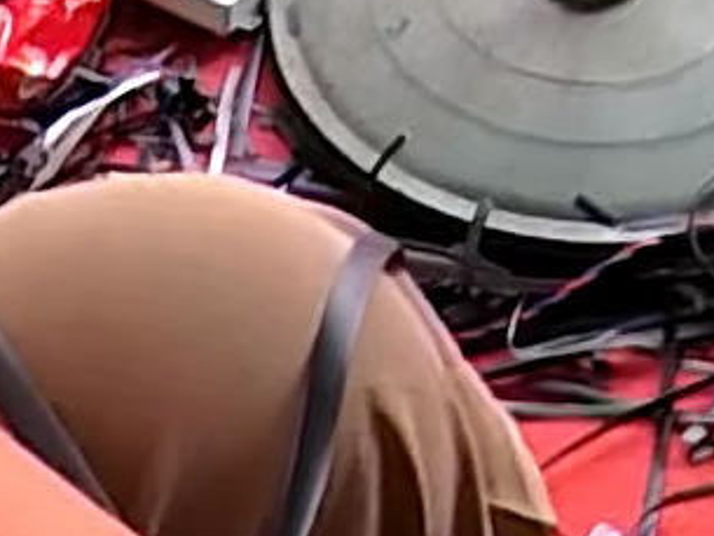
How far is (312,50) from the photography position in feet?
3.511

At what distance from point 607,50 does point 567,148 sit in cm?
8.2

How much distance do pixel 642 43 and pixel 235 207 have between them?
2.340ft

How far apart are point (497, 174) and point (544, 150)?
0.122 ft

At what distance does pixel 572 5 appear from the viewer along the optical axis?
107.0 centimetres

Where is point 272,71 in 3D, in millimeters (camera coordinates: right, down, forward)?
(-62, -144, 1109)

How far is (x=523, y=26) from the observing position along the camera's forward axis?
3.409ft

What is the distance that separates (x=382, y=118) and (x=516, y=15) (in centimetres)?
12.6

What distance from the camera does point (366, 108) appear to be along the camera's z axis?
1.025 meters

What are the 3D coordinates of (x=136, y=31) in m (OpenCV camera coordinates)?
(-0.162, -0.173, 1.103)

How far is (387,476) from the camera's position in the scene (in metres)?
0.343

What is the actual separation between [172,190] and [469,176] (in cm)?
63.0

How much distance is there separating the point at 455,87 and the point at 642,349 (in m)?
0.220

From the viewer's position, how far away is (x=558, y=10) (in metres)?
1.067

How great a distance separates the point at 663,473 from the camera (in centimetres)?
87.7

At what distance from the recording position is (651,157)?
38.69 inches

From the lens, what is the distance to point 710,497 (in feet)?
2.830

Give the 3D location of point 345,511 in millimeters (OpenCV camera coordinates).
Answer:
(-3, 55, 332)
